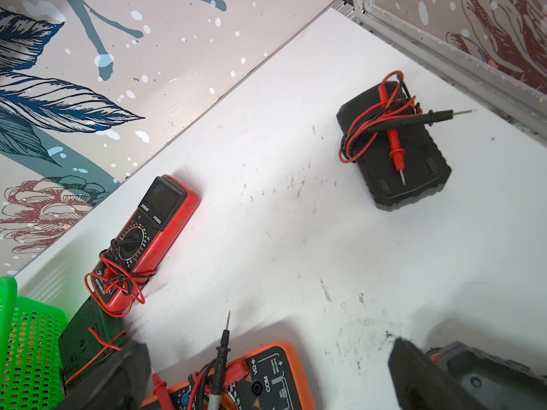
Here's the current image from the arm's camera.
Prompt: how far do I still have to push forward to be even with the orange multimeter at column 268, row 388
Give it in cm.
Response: 6.2 cm.

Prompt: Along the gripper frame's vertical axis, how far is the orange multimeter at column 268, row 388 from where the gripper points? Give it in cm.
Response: 12.9 cm down.

